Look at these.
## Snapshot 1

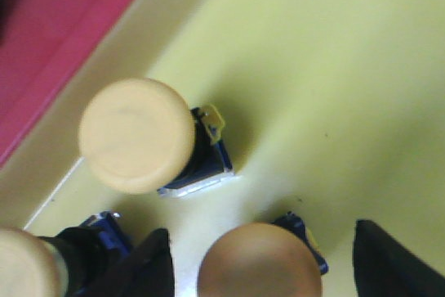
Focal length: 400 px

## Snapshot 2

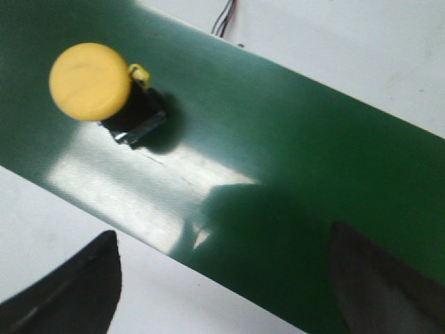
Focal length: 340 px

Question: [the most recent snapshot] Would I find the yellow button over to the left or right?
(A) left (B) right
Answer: (A)

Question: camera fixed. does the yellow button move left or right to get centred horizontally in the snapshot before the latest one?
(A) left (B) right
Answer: (B)

